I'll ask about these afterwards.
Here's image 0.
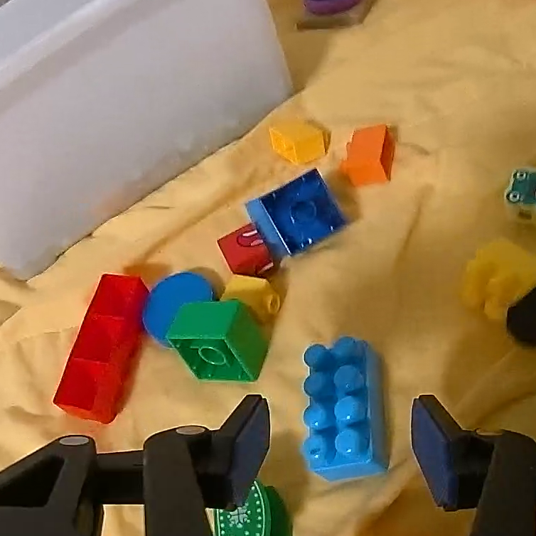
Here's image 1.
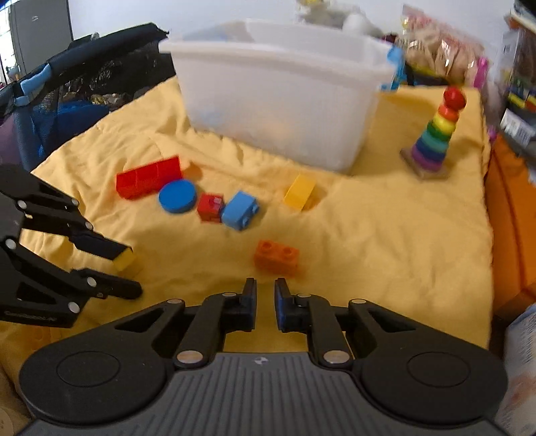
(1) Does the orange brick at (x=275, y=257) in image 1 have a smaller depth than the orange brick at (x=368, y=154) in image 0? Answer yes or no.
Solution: yes
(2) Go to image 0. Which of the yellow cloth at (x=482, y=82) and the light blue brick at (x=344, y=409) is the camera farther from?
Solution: yellow cloth
